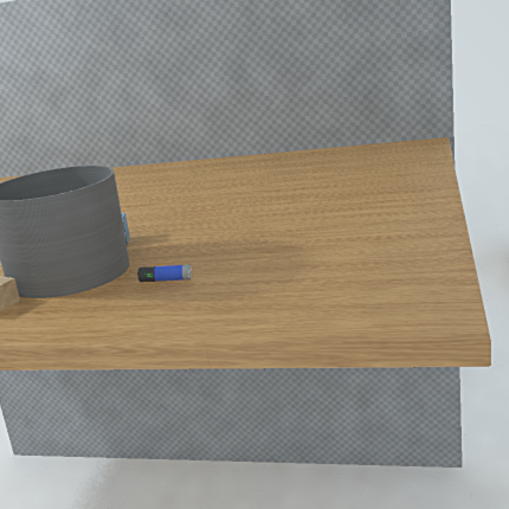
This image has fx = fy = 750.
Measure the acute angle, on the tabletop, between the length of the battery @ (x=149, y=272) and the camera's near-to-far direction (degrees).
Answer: 78 deg.
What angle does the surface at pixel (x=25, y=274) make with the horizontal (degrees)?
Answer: 88 deg.
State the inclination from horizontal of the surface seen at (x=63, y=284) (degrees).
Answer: 88 deg.
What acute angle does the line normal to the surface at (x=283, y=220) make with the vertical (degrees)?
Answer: 0 deg.
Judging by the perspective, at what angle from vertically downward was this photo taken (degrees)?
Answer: 71 deg.
